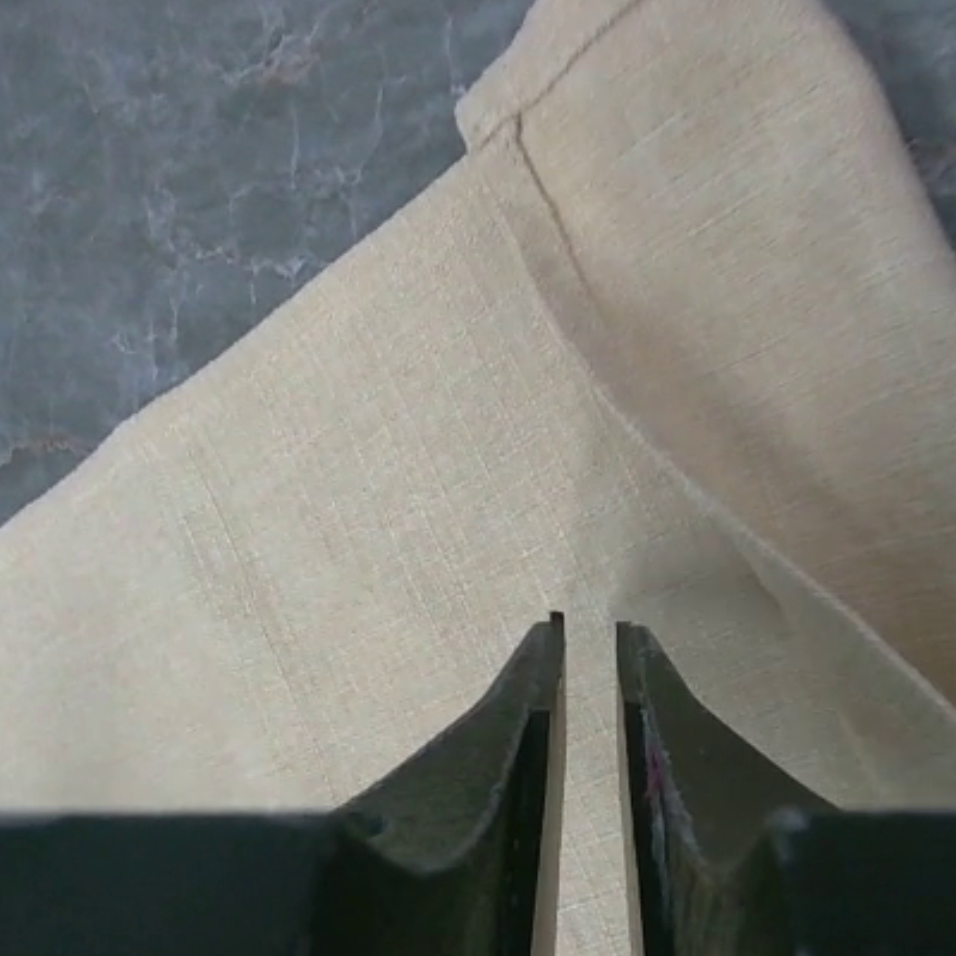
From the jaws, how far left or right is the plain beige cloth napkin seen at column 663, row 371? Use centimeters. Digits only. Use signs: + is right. +1.3
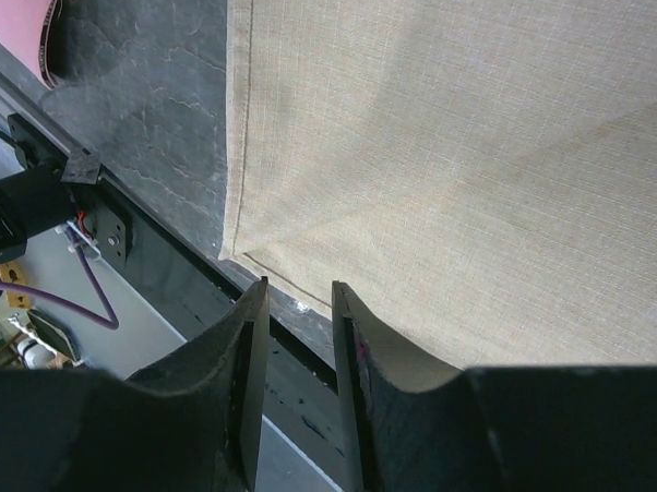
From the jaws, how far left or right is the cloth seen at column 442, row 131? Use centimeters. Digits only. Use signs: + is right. +6.3
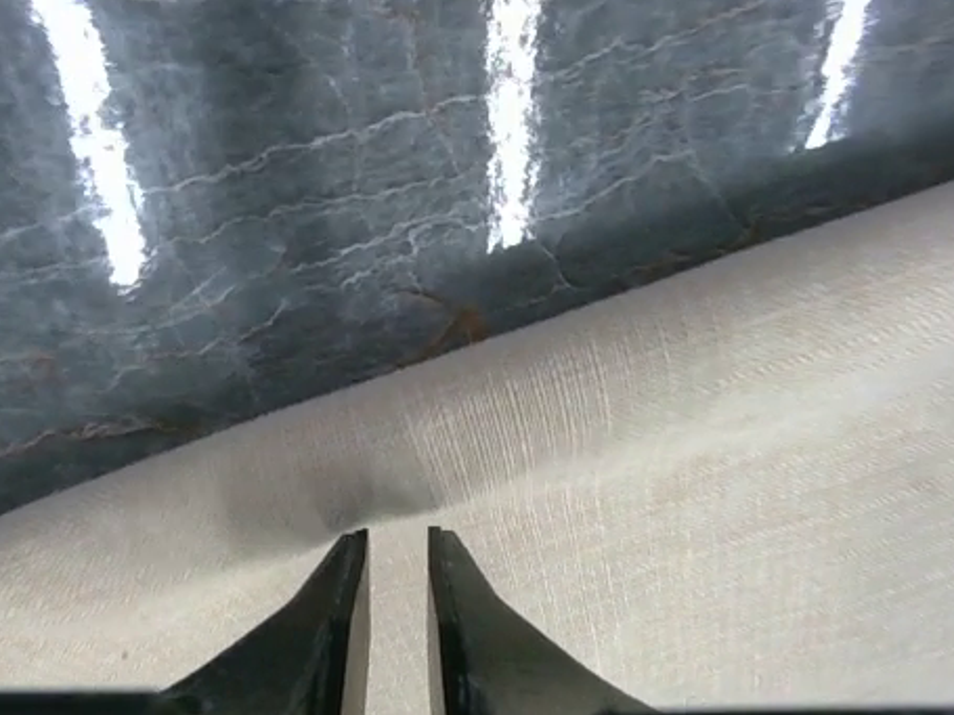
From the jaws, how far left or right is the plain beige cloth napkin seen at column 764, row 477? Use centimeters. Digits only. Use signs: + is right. +7.8
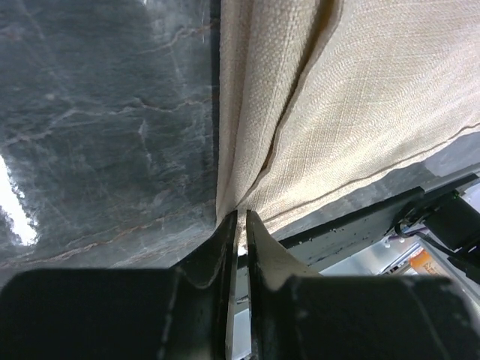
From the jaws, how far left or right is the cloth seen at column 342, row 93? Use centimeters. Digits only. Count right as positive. +4.2
